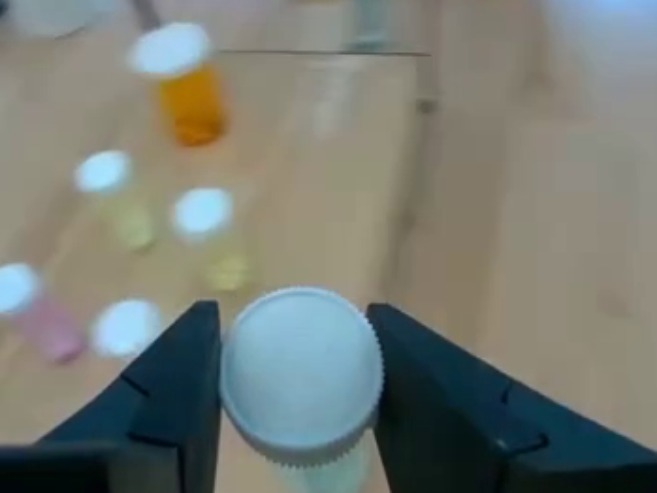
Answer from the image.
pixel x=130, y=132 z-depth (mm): 412
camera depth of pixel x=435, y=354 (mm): 87
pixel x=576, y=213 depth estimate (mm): 389
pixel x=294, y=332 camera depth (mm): 98
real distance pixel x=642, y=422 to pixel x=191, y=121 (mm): 295
